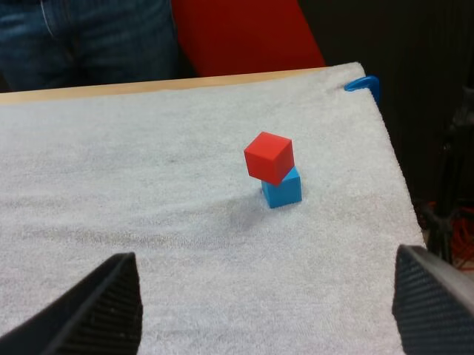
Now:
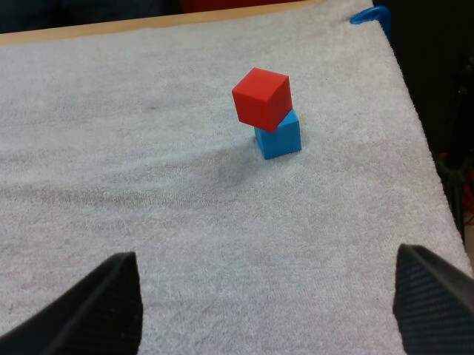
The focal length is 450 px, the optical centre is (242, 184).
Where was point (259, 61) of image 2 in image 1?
[265, 121]
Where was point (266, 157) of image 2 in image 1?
[271, 207]
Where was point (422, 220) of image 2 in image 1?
hidden
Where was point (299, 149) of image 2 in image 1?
[300, 200]
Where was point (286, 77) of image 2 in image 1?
[290, 140]
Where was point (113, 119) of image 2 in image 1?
[138, 170]
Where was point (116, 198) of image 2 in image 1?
[141, 239]
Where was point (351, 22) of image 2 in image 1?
[345, 89]
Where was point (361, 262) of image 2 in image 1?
[353, 298]
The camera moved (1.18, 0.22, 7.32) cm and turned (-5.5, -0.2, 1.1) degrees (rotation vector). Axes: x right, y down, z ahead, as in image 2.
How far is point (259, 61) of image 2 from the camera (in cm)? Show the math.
Match in image 1: (265, 121)
Lens distortion: small
Corrected for the turn = (265, 121) rotated by (5.5, 0.2, -1.1) degrees = (265, 76)
Parallax in y = 76 - 61 = 15 px
Pixels from centre = 76 - 184 = -108 px
Depth = (focal length * move down - pixels from centre * move ahead) / parallax = (450 * 0.22 - (-108) * 7.32) / 15 = (99 - (-790.56)) / 15 = 889.56 / 15 = 59.3 cm
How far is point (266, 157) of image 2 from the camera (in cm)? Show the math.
Match in image 1: (271, 207)
Lens distortion: small
Corrected for the turn = (271, 207) rotated by (5.5, 0.2, -1.1) degrees = (273, 163)
Parallax in x = 273 - 266 = 7 px, too small to triangulate
Depth: about 45.9 cm
